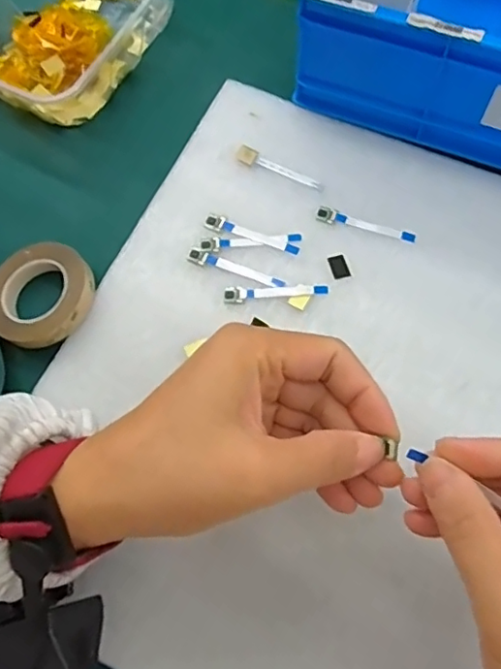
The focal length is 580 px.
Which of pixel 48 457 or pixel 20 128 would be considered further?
pixel 20 128

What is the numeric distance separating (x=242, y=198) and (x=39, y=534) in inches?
8.67

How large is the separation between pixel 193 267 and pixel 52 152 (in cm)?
14.0

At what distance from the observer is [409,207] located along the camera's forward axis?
1.138 ft

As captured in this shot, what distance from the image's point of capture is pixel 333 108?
0.369 metres

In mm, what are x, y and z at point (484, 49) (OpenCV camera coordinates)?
(121, -147, 286)

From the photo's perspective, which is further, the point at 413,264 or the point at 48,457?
the point at 413,264

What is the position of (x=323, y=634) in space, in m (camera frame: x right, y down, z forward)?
(0.035, 0.142, 0.283)

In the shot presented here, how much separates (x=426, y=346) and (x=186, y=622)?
18.4cm

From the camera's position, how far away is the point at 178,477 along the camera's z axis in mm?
215

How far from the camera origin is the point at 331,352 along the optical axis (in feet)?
0.792

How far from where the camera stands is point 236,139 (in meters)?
0.366

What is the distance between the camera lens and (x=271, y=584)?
11.51 inches

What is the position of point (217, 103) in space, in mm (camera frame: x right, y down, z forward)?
(-22, -154, 376)

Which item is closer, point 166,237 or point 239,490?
point 239,490

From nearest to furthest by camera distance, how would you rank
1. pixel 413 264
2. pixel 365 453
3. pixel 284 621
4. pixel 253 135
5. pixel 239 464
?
pixel 239 464, pixel 365 453, pixel 284 621, pixel 413 264, pixel 253 135

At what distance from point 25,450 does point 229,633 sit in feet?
0.437

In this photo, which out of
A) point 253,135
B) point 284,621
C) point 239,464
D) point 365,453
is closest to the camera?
point 239,464

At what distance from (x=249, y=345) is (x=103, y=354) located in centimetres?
12.8

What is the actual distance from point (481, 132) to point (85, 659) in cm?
33.9

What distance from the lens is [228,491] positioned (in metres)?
0.212

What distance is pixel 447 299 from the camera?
322 mm

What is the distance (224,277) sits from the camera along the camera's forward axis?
0.340 metres
